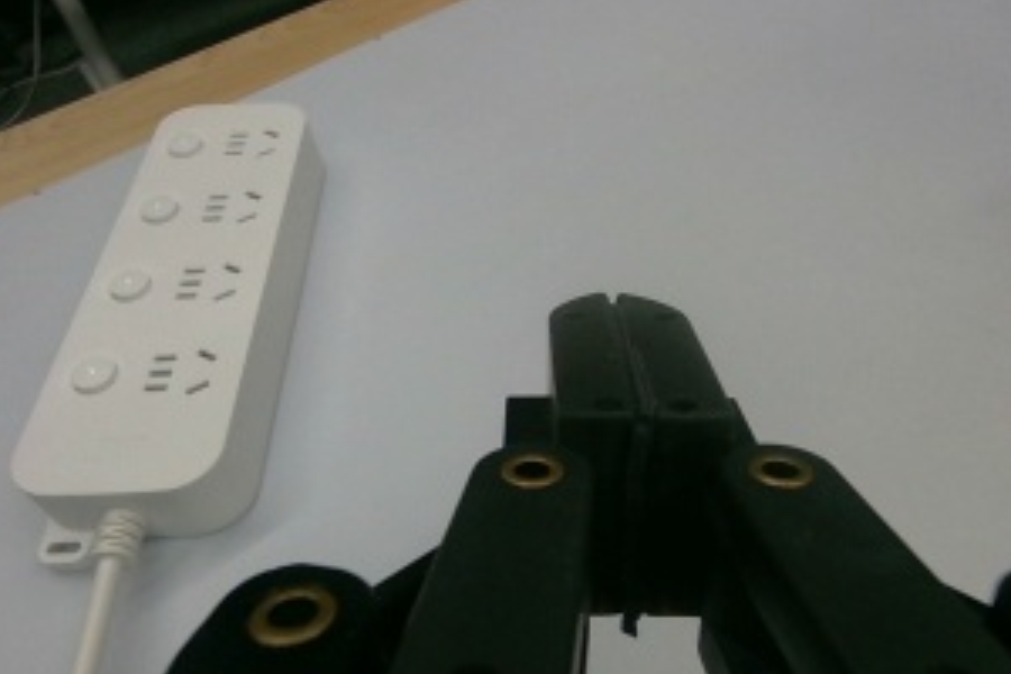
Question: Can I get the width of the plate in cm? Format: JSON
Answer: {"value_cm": null}

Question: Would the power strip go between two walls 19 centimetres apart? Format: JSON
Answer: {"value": true}

